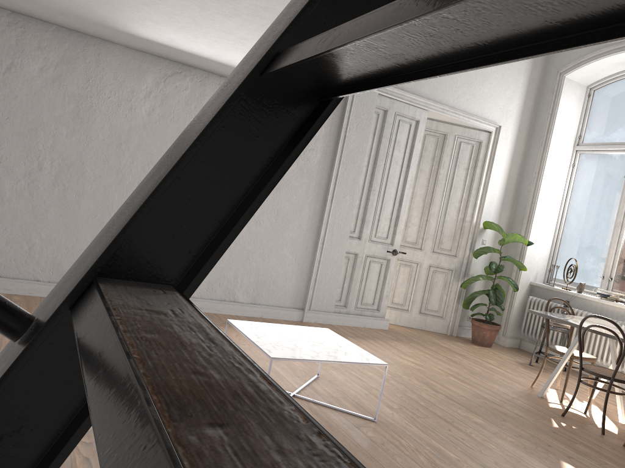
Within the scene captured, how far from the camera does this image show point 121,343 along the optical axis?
279 mm

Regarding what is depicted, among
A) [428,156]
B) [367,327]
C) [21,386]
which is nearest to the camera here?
[21,386]

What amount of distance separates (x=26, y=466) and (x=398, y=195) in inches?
257

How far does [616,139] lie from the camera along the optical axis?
23.0 feet

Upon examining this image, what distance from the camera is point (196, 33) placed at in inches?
166

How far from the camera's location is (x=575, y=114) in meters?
7.42

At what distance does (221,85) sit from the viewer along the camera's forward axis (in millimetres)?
513

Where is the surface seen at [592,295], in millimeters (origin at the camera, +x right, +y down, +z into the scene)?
(3560, 729, 6885)

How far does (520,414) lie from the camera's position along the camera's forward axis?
4.39 metres

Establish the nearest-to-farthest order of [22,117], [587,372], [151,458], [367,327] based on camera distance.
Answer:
[151,458]
[587,372]
[22,117]
[367,327]

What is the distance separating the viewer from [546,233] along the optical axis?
7478 millimetres

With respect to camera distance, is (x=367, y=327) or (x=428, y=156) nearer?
(x=367, y=327)

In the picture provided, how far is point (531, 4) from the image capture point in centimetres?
24

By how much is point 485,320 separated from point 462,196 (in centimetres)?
169

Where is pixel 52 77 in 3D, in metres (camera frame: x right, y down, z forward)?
(-2.35, -1.45, 4.88)

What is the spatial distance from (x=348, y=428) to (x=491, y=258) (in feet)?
16.0

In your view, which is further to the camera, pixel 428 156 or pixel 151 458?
pixel 428 156

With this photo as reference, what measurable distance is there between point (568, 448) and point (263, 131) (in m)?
4.13

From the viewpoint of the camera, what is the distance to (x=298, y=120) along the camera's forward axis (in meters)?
0.50

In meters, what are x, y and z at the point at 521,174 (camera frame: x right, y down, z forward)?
(2.94, -0.90, 7.62)

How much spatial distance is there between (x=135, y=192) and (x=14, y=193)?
5.07 meters

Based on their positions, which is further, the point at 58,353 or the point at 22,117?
the point at 22,117

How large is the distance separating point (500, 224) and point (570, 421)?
141 inches
